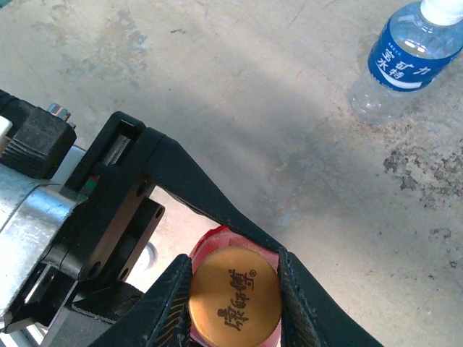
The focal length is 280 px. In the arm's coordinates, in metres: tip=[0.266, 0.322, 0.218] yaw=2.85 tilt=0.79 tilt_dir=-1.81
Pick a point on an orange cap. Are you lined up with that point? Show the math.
Orange cap: at (235, 296)
Going straight down, the gripper lands at: (235, 268)
Offset right in the picture ≈ 0.000 m
Offset up in the picture ≈ -0.008 m
Picture right, in the arm's axes = (cos(yaw), sin(yaw)) = (cos(2.85), sin(2.85)) = (-0.958, 0.287)
Picture up, in the arm's axes = (-sin(yaw), cos(yaw)) = (-0.287, -0.958)
Move = offset right * picture right + offset up * picture up = 0.000 * (-0.958, 0.287) + (-0.008) * (-0.287, -0.958) = (0.002, 0.008) m
New position = tip + move = (0.266, 0.322) + (0.002, 0.008) = (0.268, 0.330) m
Length of the move = sqrt(0.002^2 + 0.008^2) = 0.008 m
Lined up (within 0.02 m)? 0.008 < 0.02, so yes
